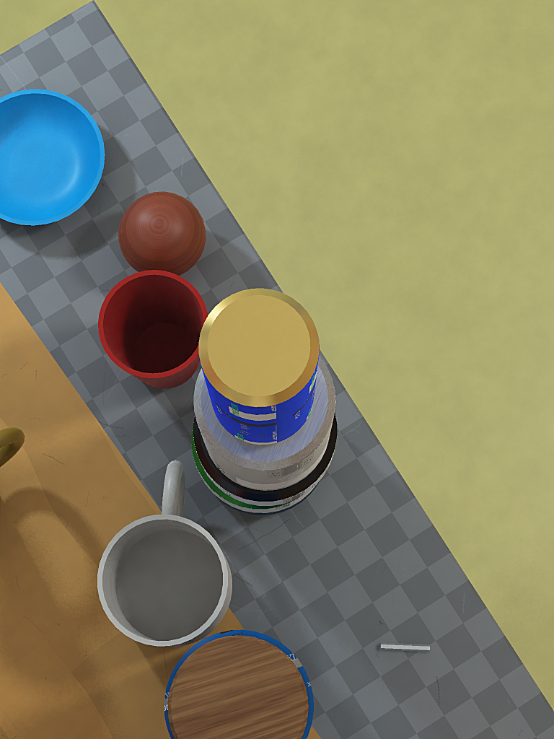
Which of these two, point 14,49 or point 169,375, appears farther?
point 14,49

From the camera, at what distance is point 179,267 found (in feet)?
3.341

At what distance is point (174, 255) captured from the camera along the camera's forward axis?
1.010 metres

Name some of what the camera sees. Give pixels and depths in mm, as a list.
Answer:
- ball [161, 233]: 1004 mm
- bowl [46, 156]: 1067 mm

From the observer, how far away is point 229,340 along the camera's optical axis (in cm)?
69.2

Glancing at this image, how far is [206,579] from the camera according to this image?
3.335 feet

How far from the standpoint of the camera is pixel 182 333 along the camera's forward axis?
1045 mm

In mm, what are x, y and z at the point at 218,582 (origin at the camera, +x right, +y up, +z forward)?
(-38, -136, 1016)

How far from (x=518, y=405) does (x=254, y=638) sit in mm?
1014

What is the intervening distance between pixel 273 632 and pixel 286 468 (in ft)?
0.731

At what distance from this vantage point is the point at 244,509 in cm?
98.0

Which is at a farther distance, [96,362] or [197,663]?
[96,362]

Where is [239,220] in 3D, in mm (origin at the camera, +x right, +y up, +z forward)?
(-45, 176, 1876)

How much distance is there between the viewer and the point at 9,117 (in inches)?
41.92

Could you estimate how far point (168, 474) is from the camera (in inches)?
37.99

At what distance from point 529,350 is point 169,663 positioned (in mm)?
934

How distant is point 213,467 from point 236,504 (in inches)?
1.80

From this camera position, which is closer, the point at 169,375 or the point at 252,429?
the point at 252,429
